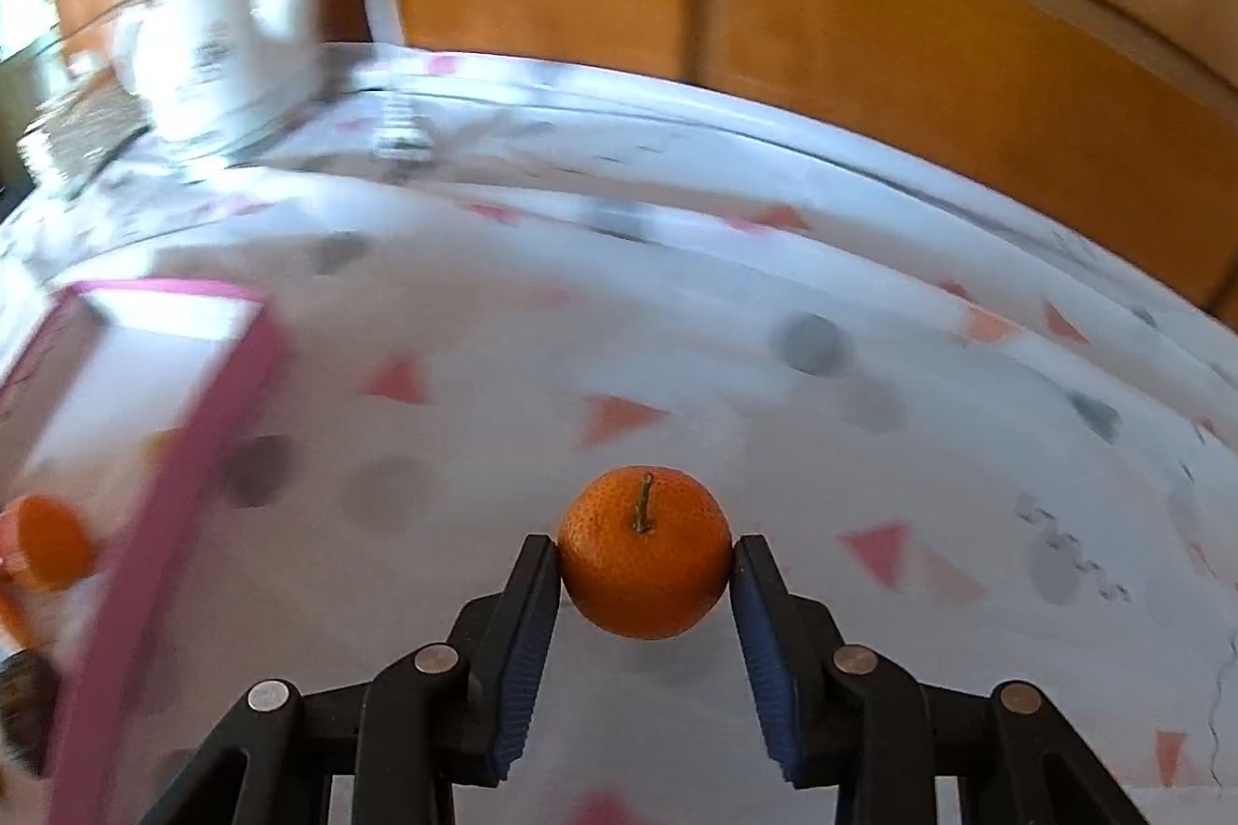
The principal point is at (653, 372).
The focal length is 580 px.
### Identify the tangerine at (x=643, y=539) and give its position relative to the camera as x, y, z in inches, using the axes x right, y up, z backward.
(0.0, -1.1, -4.4)

